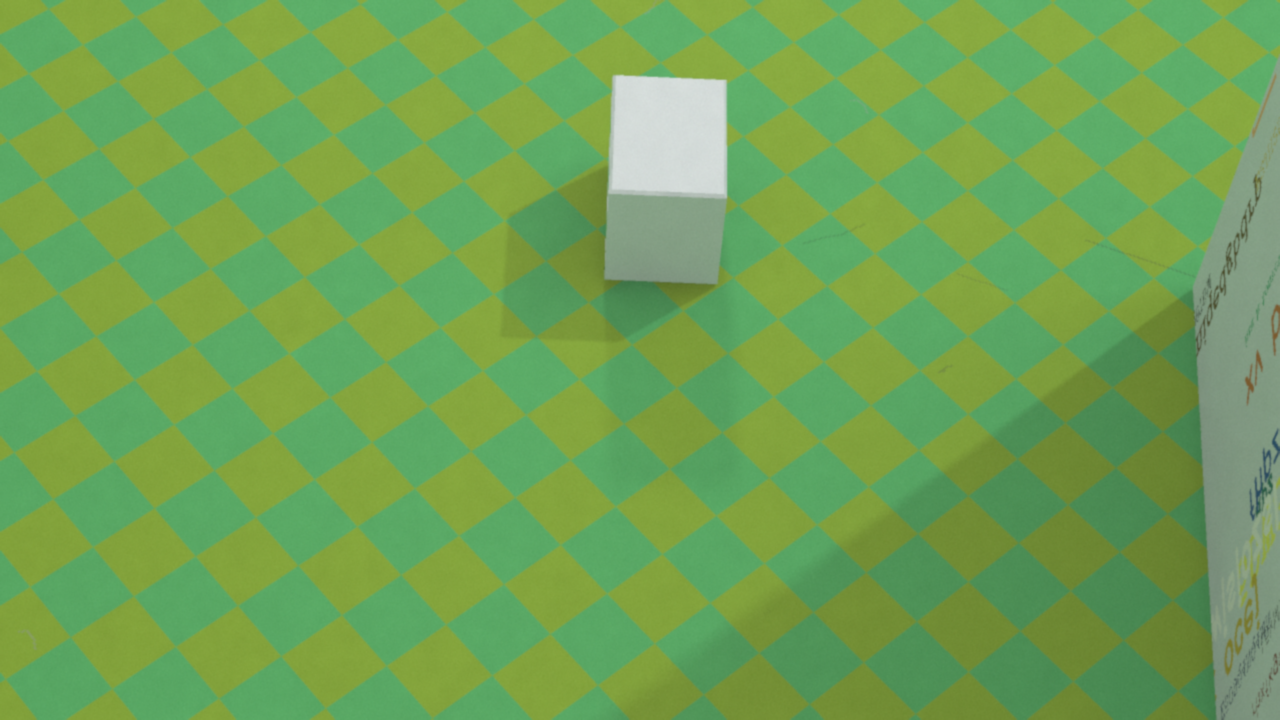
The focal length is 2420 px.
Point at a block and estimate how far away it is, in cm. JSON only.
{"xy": [666, 179], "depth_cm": 67.3}
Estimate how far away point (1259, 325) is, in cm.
62.1
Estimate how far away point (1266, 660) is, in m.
0.580
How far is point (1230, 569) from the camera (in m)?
0.626
